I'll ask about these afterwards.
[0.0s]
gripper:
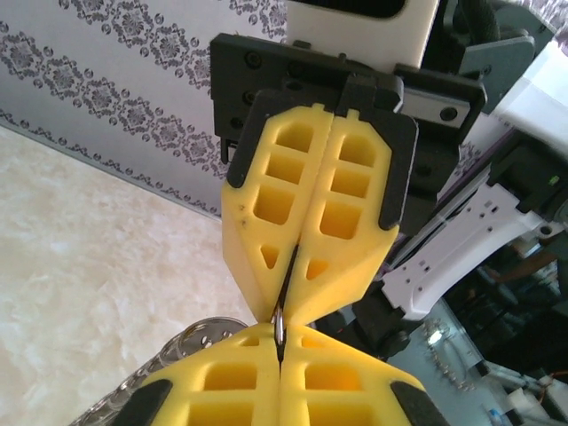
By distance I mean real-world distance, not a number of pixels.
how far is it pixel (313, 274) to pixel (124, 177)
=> 63.5cm.
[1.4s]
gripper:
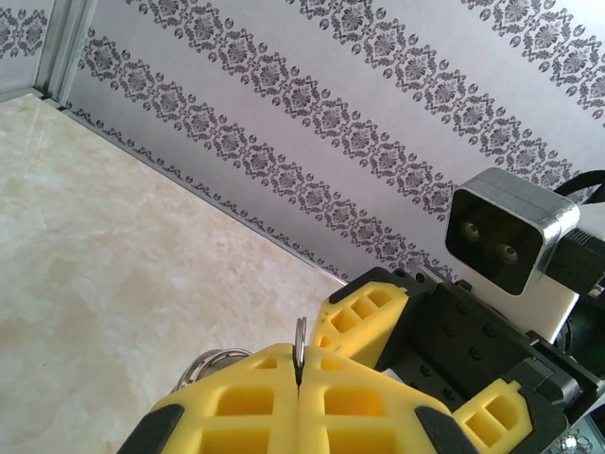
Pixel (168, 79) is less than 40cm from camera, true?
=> No.
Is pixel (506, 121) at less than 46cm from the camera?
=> No.
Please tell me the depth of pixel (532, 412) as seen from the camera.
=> 13.8cm.
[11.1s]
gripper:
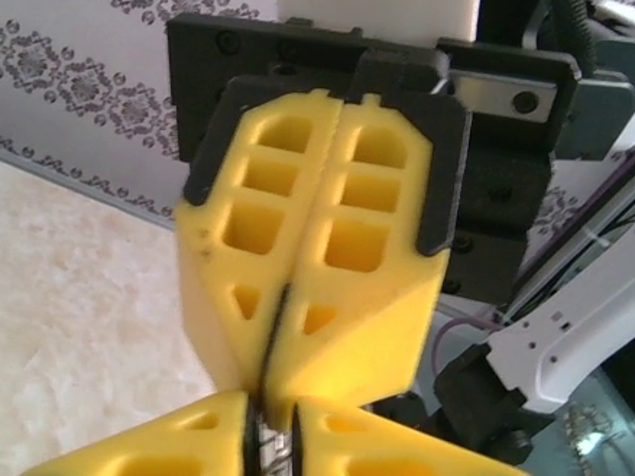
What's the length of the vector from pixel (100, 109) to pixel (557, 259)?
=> 65.3cm.
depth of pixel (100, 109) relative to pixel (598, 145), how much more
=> 39.0cm.
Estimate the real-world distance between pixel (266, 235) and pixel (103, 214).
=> 51.5cm.
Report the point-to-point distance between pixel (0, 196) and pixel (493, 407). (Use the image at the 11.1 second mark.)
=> 47.3cm.
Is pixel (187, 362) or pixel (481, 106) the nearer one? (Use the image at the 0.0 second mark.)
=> Pixel (187, 362).
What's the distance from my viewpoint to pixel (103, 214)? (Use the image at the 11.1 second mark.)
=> 57.7cm.
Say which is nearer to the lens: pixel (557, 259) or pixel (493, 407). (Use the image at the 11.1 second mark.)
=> Pixel (493, 407).
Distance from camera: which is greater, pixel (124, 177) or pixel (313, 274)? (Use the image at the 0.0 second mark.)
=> Pixel (124, 177).
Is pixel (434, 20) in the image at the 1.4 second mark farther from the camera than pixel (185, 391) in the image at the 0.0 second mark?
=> Yes.
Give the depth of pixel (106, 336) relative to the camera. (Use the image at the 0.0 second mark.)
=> 35.7cm.
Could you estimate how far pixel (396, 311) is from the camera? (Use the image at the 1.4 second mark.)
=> 18.4cm.
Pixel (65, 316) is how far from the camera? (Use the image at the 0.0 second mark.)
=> 34.7cm.
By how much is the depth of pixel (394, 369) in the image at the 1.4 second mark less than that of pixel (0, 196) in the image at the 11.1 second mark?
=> 29.3cm.
